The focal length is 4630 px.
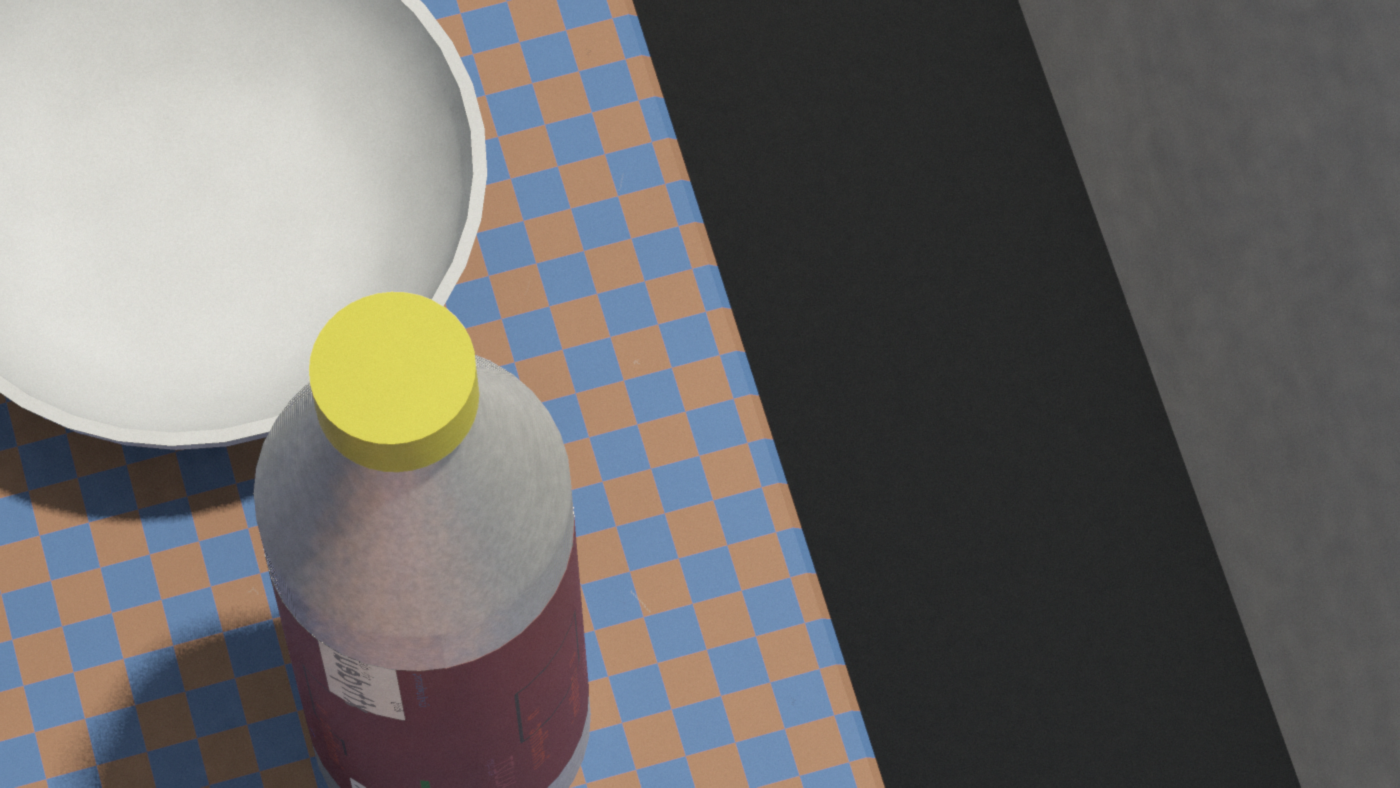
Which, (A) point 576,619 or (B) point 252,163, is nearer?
(A) point 576,619

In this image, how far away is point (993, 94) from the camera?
5.708 feet

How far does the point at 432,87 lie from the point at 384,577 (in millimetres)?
199

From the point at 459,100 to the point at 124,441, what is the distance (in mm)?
108

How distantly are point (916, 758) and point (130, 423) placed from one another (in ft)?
2.194

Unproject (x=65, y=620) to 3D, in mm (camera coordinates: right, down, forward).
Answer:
(-138, 49, 1010)

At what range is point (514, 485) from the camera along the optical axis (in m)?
0.863

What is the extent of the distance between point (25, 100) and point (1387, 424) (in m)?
0.494

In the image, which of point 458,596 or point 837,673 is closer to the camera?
point 458,596

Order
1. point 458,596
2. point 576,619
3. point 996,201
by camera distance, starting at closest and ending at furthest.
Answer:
point 458,596 < point 576,619 < point 996,201

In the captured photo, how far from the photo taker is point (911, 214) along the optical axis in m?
1.720

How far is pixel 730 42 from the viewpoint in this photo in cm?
175.0

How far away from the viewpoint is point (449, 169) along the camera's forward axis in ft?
3.368

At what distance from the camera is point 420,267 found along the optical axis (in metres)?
1.024

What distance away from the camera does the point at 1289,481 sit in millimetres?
1522

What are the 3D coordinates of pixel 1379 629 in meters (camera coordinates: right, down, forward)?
(0.213, 0.074, 1.454)

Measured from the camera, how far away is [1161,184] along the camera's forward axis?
159.5cm

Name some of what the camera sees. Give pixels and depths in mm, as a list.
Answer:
- bottle (425, 559): 858 mm
